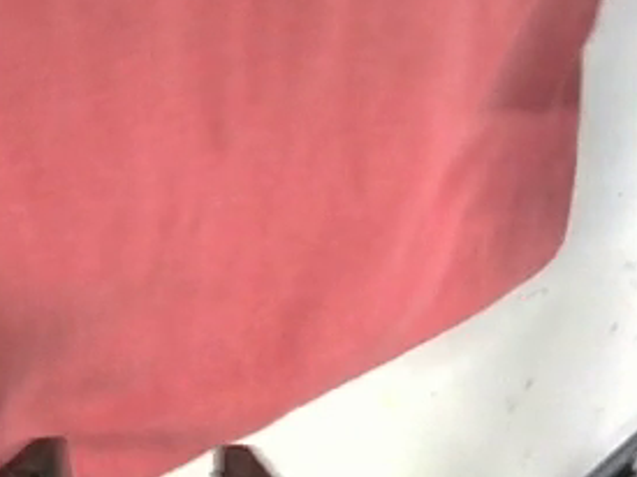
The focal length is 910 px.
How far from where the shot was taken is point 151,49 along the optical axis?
0.169m

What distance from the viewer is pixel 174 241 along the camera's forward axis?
18.3cm

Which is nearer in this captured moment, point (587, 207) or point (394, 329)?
point (394, 329)

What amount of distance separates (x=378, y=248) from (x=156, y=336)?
7.7cm

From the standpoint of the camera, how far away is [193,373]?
201 millimetres

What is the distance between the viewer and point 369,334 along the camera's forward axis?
0.251 meters

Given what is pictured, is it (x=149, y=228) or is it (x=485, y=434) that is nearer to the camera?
(x=149, y=228)

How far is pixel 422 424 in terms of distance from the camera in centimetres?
37.0

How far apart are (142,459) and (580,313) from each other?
327 millimetres

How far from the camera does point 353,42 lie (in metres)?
0.216

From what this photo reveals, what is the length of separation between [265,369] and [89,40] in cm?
9.5

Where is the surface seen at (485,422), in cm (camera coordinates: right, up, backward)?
(7.5, -8.4, -42.2)

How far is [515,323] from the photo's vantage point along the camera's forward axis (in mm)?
415

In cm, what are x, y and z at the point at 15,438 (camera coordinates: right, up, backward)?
(-5.5, -3.6, -15.8)

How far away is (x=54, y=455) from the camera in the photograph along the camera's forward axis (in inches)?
5.08

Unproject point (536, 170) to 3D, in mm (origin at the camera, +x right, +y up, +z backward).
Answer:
(68, 21, -308)

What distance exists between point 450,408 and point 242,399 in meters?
0.187

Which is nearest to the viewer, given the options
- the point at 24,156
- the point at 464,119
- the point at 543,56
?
the point at 24,156

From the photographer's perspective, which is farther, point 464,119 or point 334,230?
point 464,119

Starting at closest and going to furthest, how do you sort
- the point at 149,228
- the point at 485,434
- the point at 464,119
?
the point at 149,228
the point at 464,119
the point at 485,434

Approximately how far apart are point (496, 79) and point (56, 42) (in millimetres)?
152

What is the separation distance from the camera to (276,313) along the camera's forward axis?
0.713 feet
